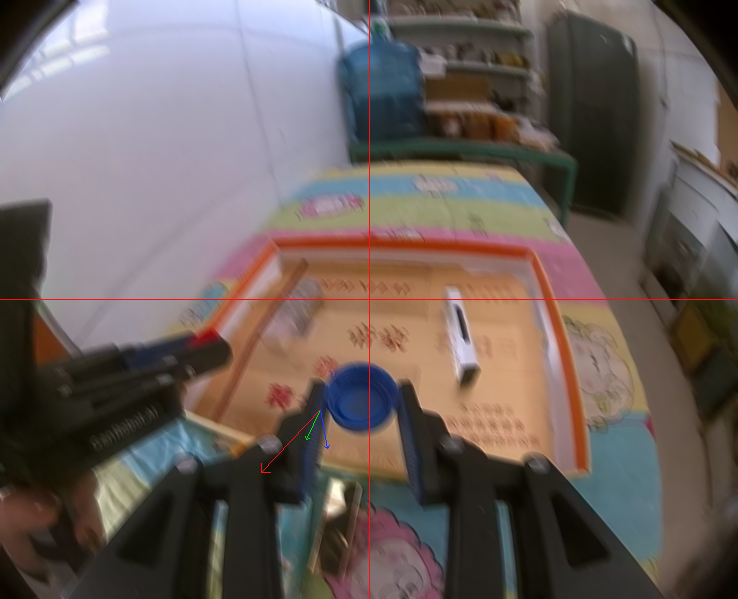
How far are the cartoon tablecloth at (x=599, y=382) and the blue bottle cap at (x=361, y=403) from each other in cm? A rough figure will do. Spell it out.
Twenty-one centimetres
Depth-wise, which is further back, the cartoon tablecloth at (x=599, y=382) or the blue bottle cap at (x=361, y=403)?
The cartoon tablecloth
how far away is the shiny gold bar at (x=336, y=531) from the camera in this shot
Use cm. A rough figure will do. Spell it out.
Twelve centimetres
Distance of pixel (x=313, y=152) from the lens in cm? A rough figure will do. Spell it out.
Sixty-three centimetres
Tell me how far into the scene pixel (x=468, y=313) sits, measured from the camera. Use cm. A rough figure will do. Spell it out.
Twenty-four centimetres
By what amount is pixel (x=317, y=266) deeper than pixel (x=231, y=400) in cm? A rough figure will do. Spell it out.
Twelve centimetres
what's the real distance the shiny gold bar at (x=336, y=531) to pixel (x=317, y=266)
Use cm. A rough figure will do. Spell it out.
Twenty-seven centimetres
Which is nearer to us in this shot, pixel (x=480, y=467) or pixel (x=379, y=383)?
Pixel (x=480, y=467)
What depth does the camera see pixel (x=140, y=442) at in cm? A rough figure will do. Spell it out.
Eight centimetres
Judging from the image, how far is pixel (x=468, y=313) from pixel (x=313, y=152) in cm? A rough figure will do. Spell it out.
Sixty-one centimetres
